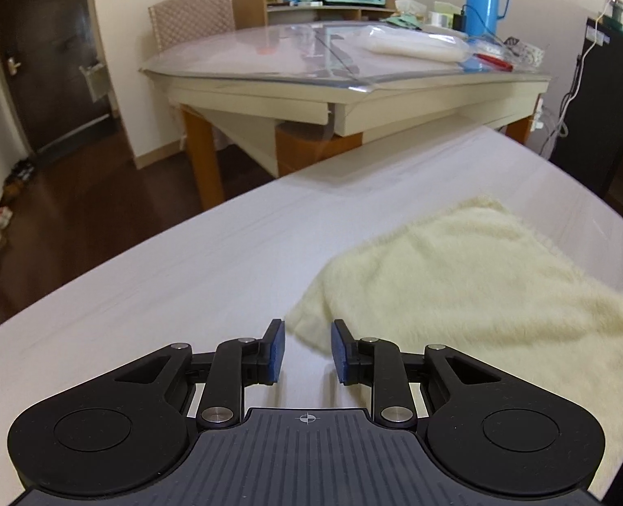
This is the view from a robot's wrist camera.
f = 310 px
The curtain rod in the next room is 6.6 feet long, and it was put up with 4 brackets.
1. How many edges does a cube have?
A cube has 12 edges.
2. Are the camera and point (x=227, y=409) less than 4cm apart?
No
3. Estimate the camera's range to the chair at (x=191, y=20). (Unit: cm) Leave out the unit.
106.8
4. Measure how much further back the white table at (x=184, y=277) is relative to point (x=201, y=362). (Unit: cm) Leave out the unit.
13.6
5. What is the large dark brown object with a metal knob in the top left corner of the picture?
It is a door.
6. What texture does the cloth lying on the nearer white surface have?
It has a soft, fluffy texture.
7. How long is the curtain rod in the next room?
The curtain rod is 6.6 feet long.
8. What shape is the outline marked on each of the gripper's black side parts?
A circle
